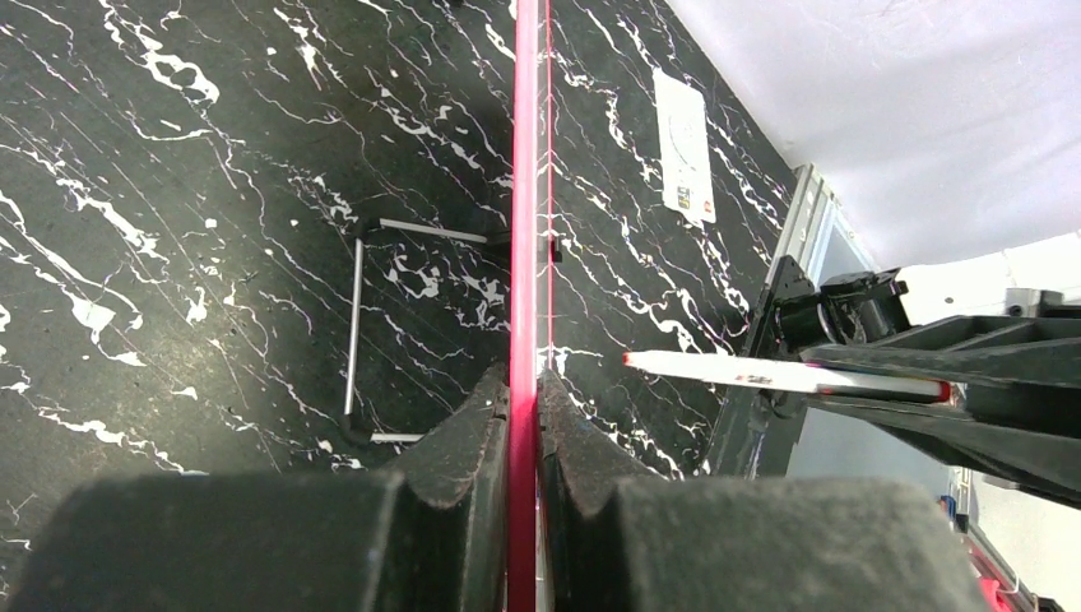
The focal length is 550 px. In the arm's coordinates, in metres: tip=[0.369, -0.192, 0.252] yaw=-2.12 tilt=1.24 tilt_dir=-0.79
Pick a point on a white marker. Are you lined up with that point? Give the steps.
White marker: pixel (704, 366)
Going straight down, the gripper lands at: (299, 429)
Gap right in the image ≈ 0.072 m
Gap up in the image ≈ 0.010 m
Image right, in the arm's axes = (cos(yaw), sin(yaw)) = (cos(-2.12), sin(-2.12)) = (-0.522, -0.853)
Image up, in the arm's axes = (-sin(yaw), cos(yaw)) = (0.853, -0.522)
Move = gap right × image right + gap up × image up = 0.072 × (-0.522, -0.853) + 0.010 × (0.853, -0.522) = (-0.029, -0.067) m
New position = tip + move = (0.369, -0.192) + (-0.029, -0.067) = (0.340, -0.259) m
Distance to move = √((-0.029)² + (-0.067)²) = 0.073 m
Lined up (within 0.02 m)? 0.073 ≥ 0.02, so no
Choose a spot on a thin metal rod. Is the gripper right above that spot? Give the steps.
Thin metal rod: pixel (358, 255)
Going straight down, the gripper lands at: (299, 429)
Gap right in the image ≈ 0.025 m
Gap up in the image ≈ 0.120 m
Image right, in the arm's axes = (cos(yaw), sin(yaw)) = (cos(-2.12), sin(-2.12)) = (-0.522, -0.853)
Image up, in the arm's axes = (-sin(yaw), cos(yaw)) = (0.853, -0.522)
Move = gap right × image right + gap up × image up = 0.025 × (-0.522, -0.853) + 0.120 × (0.853, -0.522) = (0.089, -0.084) m
New position = tip + move = (0.369, -0.192) + (0.089, -0.084) = (0.458, -0.276) m
Distance to move = √(0.089² + (-0.084)²) = 0.122 m
Lined up (within 0.02 m)? 0.122 ≥ 0.02, so no
